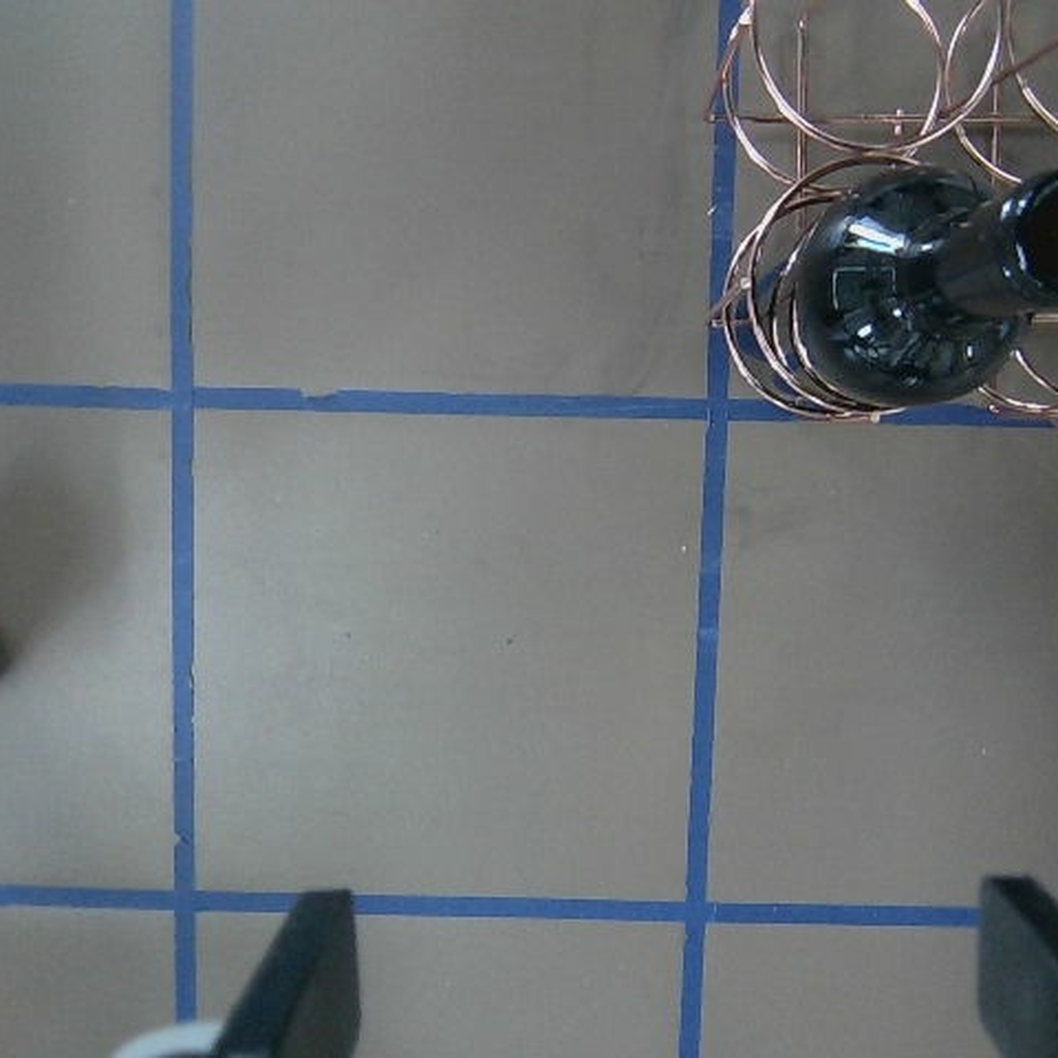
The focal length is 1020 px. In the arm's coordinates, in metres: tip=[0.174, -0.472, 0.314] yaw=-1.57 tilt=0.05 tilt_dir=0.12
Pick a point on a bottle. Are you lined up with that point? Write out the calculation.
Bottle: pixel (920, 276)
Spot straight below the gripper: (618, 628)
Gap right in the picture ≈ 0.079 m
Gap up in the picture ≈ 0.121 m
Picture right, in the arm's axes = (cos(yaw), sin(yaw)) = (cos(-1.57), sin(-1.57)) = (0.001, -1.000)
Picture up, in the arm's axes = (-sin(yaw), cos(yaw)) = (1.000, 0.001)
Move = gap right × picture right + gap up × picture up = 0.079 × (0.001, -1.000) + 0.121 × (1.000, 0.001) = (0.121, -0.079) m
New position = tip + move = (0.174, -0.472) + (0.121, -0.079) = (0.295, -0.551) m
Distance to move = √(0.121² + (-0.079)²) = 0.145 m
Lined up (within 0.02 m)? 0.145 ≥ 0.02, so no
